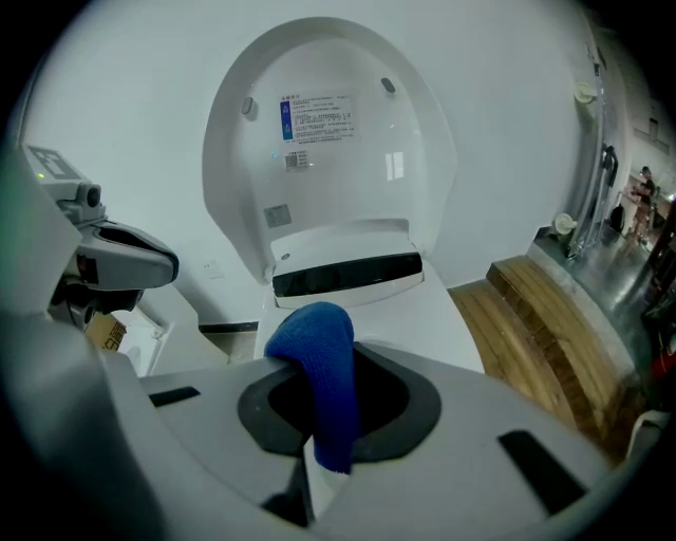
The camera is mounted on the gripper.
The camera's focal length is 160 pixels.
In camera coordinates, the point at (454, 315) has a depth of 25.3 cm.
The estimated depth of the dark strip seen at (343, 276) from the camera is 29.4 cm.
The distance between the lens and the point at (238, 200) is 27.2 cm.
